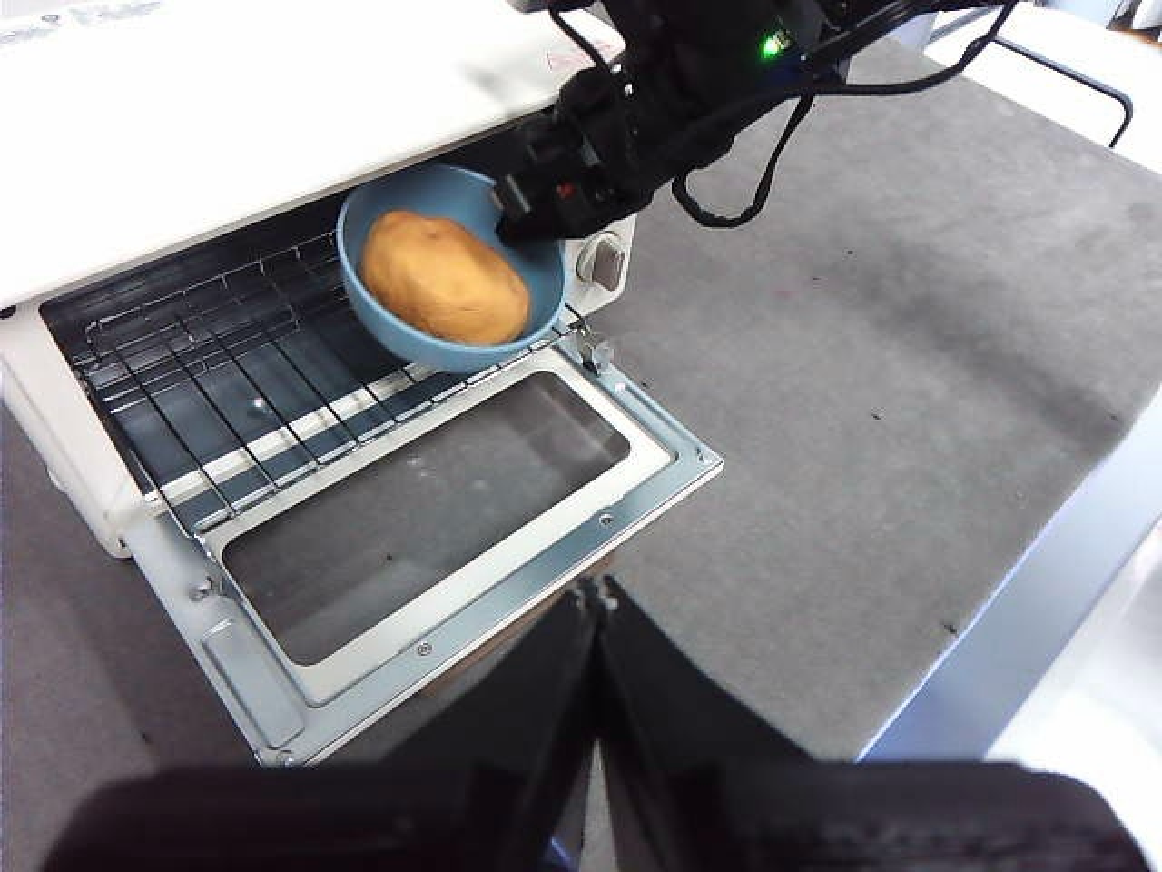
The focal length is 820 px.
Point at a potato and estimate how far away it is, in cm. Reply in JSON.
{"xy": [425, 267], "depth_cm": 43.5}
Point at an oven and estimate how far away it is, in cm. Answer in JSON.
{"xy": [340, 513], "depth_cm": 49.7}
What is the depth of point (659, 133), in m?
0.386
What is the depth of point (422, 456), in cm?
52.8
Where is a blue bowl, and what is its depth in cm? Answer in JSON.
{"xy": [429, 189], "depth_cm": 46.2}
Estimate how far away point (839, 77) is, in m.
0.369
